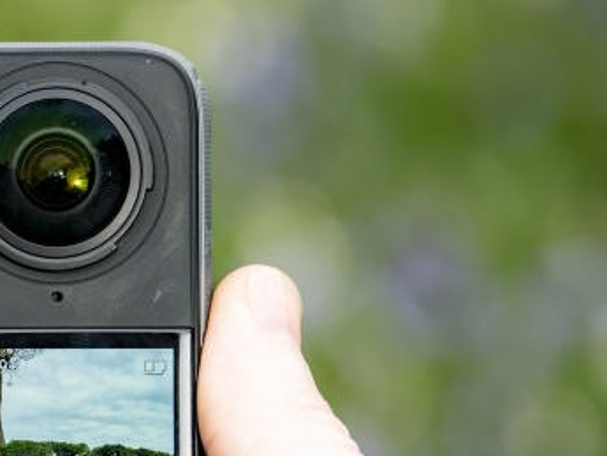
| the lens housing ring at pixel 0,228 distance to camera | 367 millimeters |
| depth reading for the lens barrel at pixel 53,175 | 367 millimeters |
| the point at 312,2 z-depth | 528 millimeters |
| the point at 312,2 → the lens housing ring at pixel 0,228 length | 185 millimeters |
